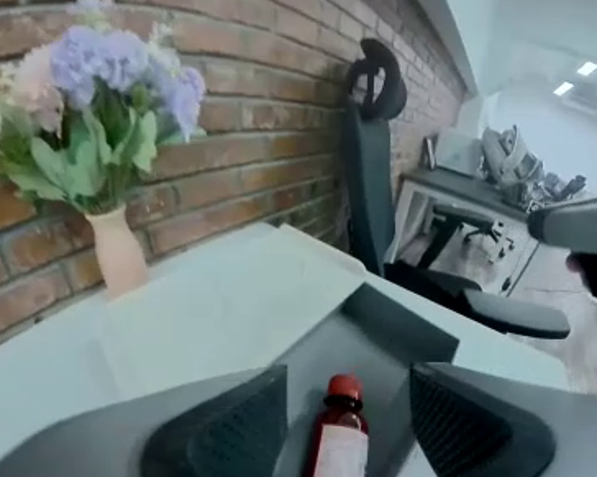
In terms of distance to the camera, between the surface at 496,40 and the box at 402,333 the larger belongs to the surface at 496,40.
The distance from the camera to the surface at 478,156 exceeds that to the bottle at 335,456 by 110.0cm.
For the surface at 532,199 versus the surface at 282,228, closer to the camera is the surface at 282,228.
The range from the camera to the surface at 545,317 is 30.6cm.
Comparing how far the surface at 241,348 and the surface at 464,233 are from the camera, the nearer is the surface at 241,348.
